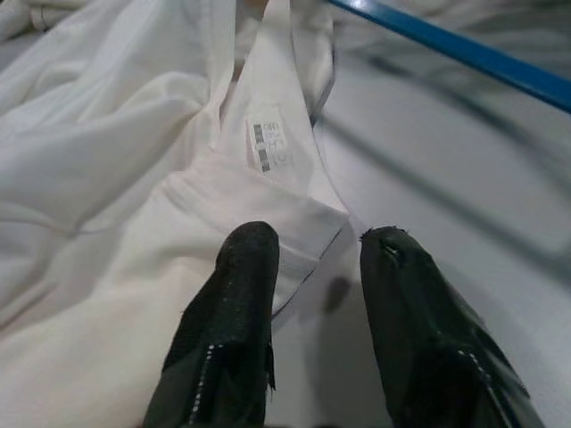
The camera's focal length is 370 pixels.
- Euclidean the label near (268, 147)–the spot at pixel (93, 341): 90 mm
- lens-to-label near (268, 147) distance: 144 mm
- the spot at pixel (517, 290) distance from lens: 98 mm
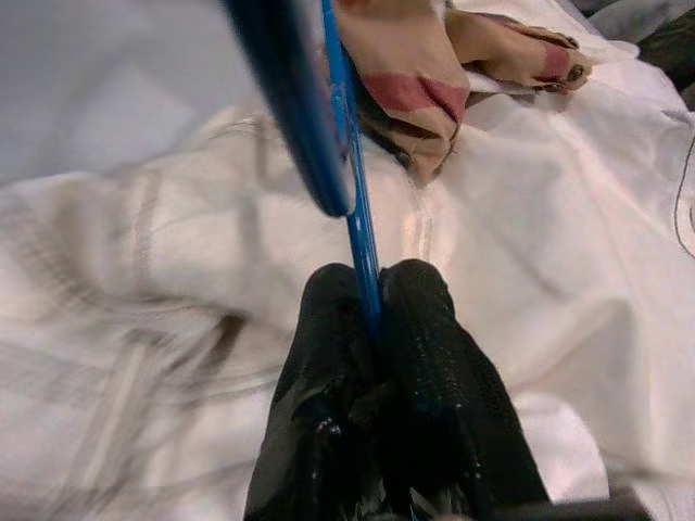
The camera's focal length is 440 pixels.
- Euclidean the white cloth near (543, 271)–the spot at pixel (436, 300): 135 mm
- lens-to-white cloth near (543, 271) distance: 191 mm
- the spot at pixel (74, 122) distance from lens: 195 mm
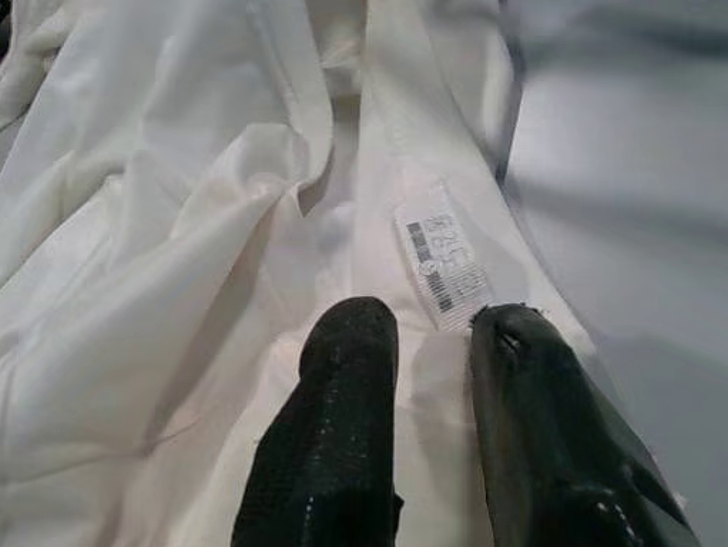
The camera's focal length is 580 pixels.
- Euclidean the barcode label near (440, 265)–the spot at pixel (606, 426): 65 mm
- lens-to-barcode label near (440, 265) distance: 126 mm
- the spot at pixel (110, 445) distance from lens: 119 mm
